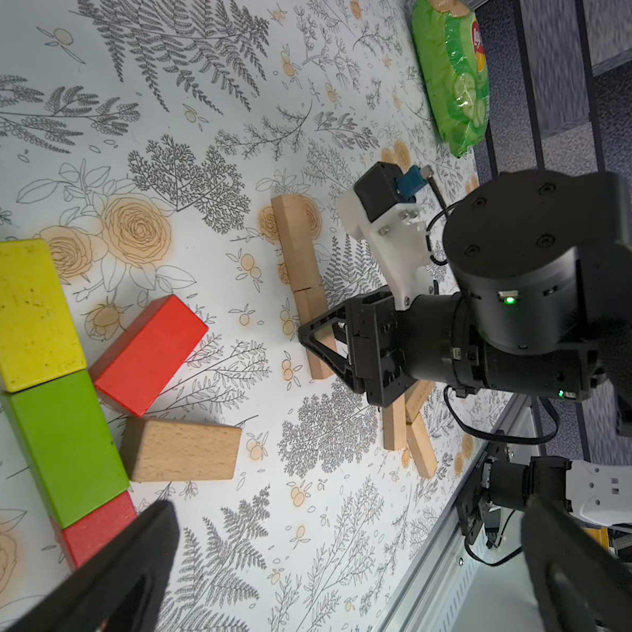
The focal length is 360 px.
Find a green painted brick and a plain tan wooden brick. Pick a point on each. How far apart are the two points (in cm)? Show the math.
Green painted brick: pixel (56, 417), depth ≈ 15.9 cm
Plain tan wooden brick: pixel (168, 451), depth ≈ 19.3 cm
Difference across the image ≈ 4.3 cm
Depth difference = 19.3 - 15.9 = 3.4 cm
Distance = √(difference across the image² + depth difference²) = √(4.3² + 3.4²) = 5.5 cm
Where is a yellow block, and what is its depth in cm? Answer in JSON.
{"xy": [7, 270], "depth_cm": 15.1}
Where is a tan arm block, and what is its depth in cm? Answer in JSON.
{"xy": [421, 448], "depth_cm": 41.5}
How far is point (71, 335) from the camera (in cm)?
16.5
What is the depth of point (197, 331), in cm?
21.1
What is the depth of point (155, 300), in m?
0.213
